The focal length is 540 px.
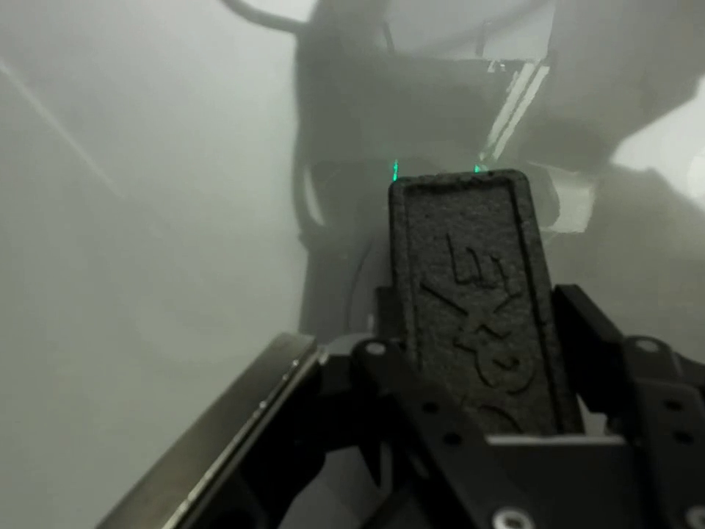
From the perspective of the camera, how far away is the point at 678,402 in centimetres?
9.3

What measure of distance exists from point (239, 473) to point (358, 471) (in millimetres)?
107

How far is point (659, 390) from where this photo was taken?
0.10 m

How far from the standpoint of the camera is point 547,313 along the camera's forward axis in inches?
6.18

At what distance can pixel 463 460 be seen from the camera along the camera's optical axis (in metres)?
0.08

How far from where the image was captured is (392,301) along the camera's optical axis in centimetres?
15.1

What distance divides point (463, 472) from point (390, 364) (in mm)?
41

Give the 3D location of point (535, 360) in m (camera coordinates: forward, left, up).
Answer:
(0.150, -0.052, -0.027)

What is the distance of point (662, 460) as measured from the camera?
0.251 feet

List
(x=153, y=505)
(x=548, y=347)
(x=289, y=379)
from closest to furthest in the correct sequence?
(x=153, y=505)
(x=289, y=379)
(x=548, y=347)

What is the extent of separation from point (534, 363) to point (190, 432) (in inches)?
3.77

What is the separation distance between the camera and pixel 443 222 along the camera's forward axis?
17.8 centimetres

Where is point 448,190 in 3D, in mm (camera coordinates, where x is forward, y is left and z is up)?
(184, -33, 26)

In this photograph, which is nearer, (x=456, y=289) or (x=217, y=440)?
(x=217, y=440)

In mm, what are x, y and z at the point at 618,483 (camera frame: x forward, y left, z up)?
(83, -42, -35)

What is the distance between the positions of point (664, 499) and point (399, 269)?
106 mm

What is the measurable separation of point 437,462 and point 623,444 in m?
0.04

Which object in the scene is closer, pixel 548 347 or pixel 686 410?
pixel 686 410

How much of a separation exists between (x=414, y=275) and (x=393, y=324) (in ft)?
0.11

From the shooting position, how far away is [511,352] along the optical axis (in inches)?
5.98

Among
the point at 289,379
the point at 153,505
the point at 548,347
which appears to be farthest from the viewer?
the point at 548,347

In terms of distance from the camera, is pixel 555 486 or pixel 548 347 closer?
pixel 555 486

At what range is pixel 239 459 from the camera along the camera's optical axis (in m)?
0.09
